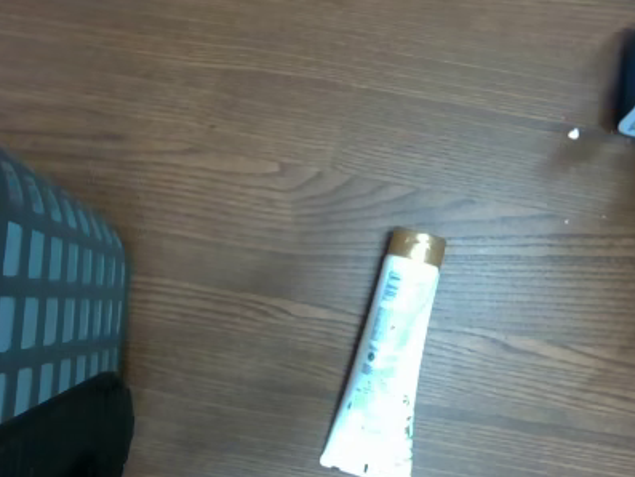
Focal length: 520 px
Lining the jaws up with the white tube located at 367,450 requires a translation of 24 millimeters left and 291 millimeters down.
Relative to the end effector, the grey basket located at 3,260 falls on the left.
In camera coordinates, the white tube has a depth of 433 millimeters.
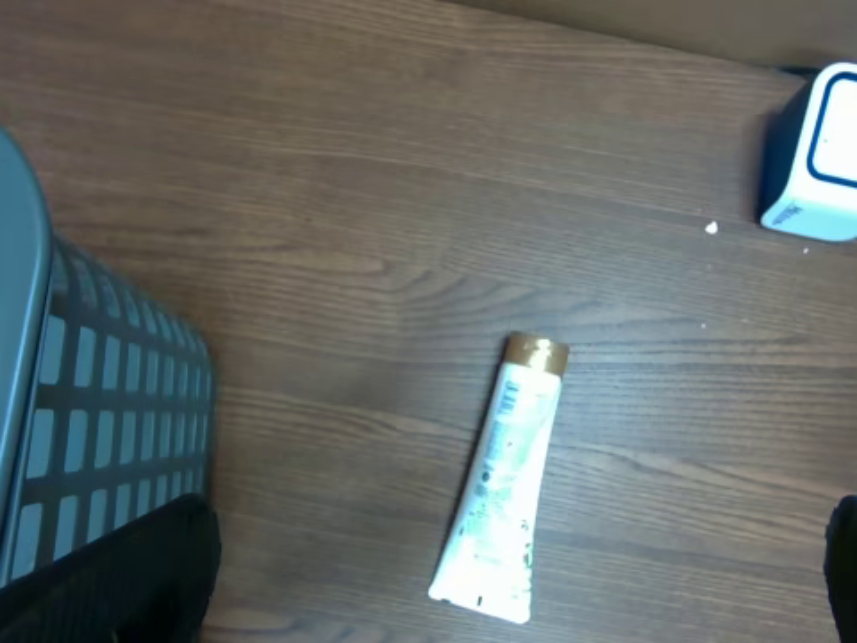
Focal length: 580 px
Lining the jaws up with the tube located at 481,581 requires a translation of 24 millimeters left and 292 millimeters down.
Relative to the end effector, the grey basket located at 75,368 falls on the left.
In camera coordinates, the grey basket has a depth of 241 millimeters.
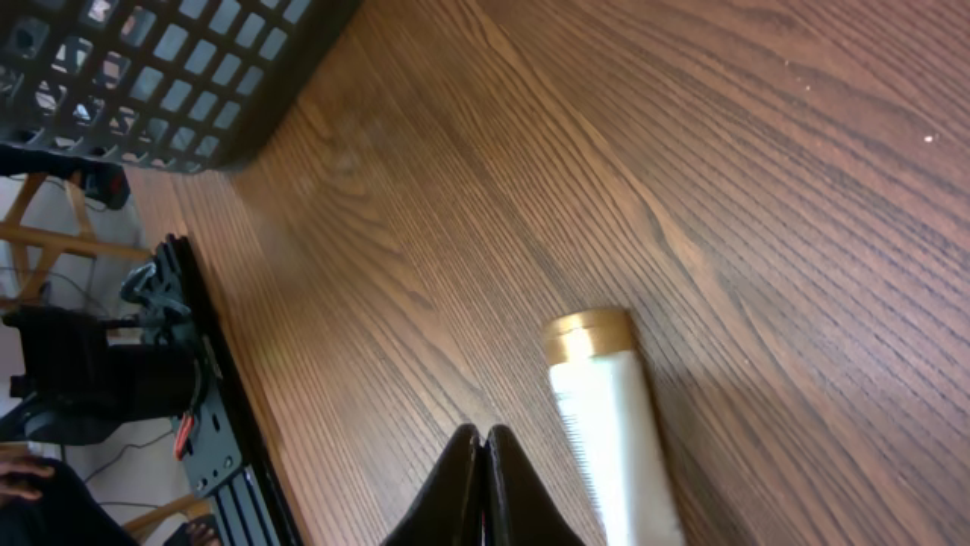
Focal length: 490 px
Lining the jaws up with the grey basket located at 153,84 requires a translation of 245 millimeters left and 47 millimeters up.
Relative to the end effector, the tube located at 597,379 falls on the right.
In camera coordinates, the grey basket has a depth of 362 millimeters.
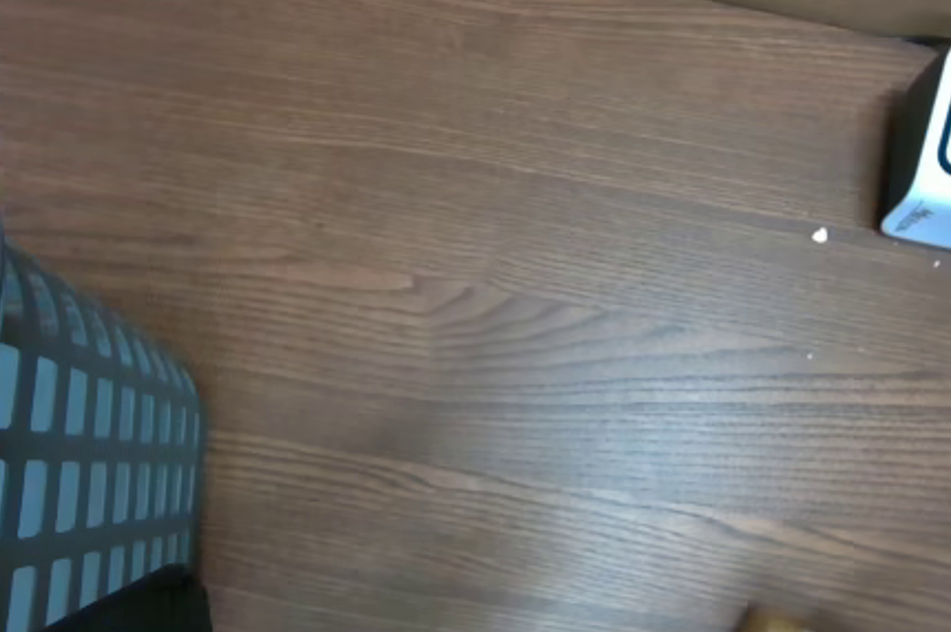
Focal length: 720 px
Relative to the end effector, the grey basket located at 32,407 falls on the left.
In camera coordinates, the grey basket has a depth of 241 millimeters.
